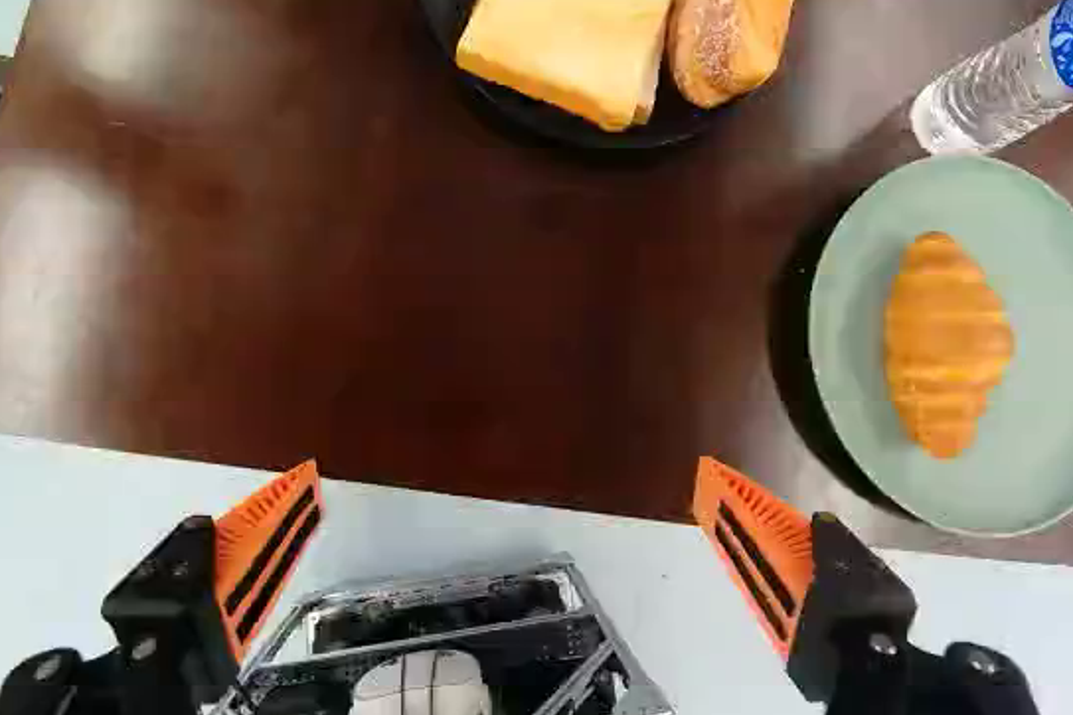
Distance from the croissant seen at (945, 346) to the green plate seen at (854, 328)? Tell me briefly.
Roughly 4.8 cm in a straight line.
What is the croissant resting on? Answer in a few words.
On a pale green plate
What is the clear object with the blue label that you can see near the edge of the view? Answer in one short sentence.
It is a clear plastic bottle.
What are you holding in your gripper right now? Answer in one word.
Nothing
